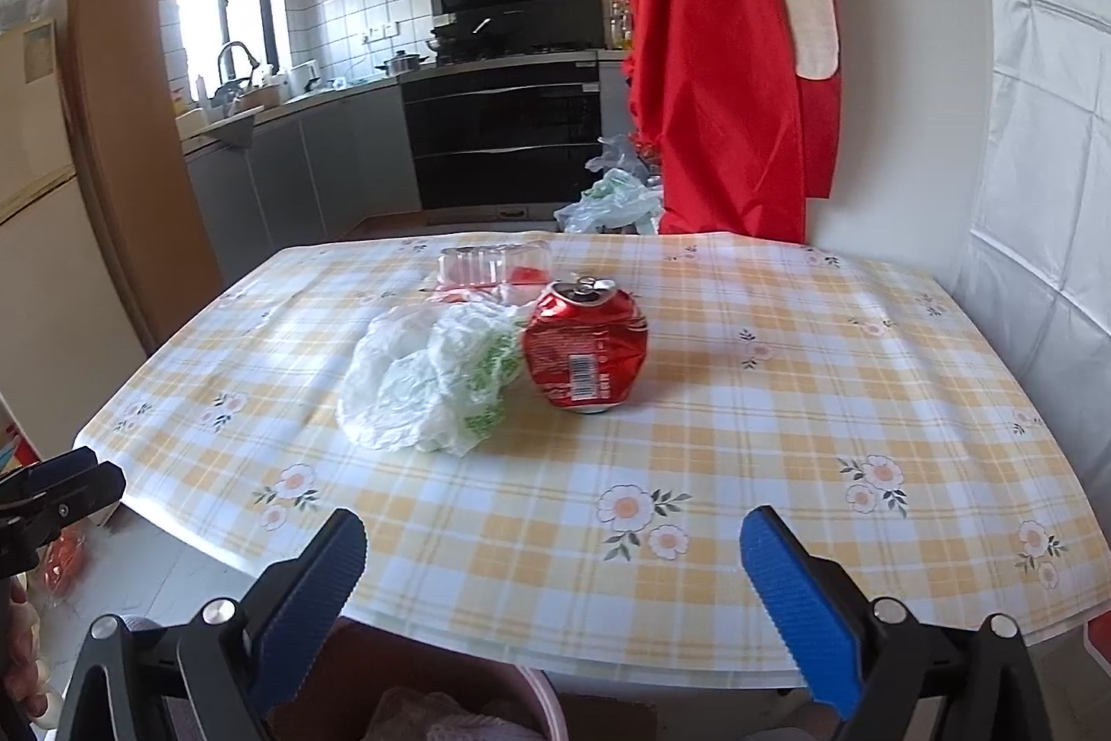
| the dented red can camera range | 37.2cm |
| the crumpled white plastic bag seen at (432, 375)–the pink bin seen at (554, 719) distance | 28.0cm |
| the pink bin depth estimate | 28.7cm |
